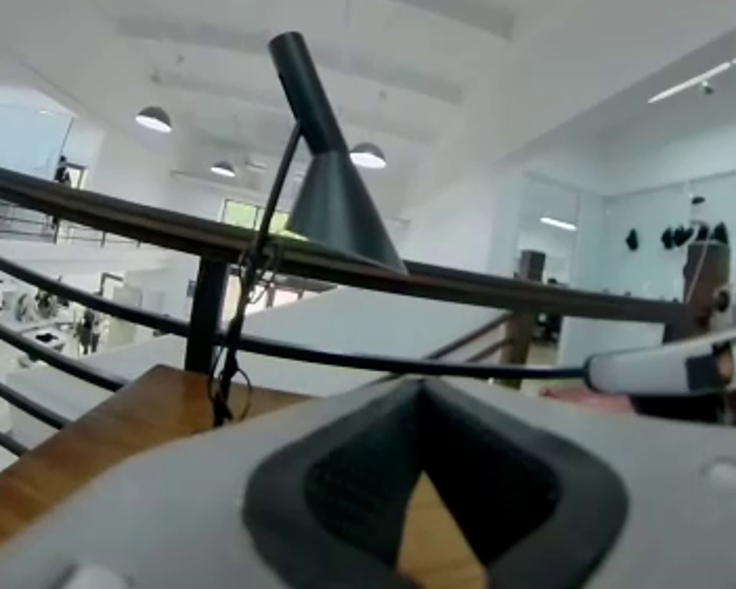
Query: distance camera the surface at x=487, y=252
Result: 357.9 cm
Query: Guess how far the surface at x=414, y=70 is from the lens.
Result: 385.4 cm
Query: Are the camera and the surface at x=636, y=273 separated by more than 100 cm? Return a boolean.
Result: true
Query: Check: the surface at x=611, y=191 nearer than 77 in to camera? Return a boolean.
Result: false
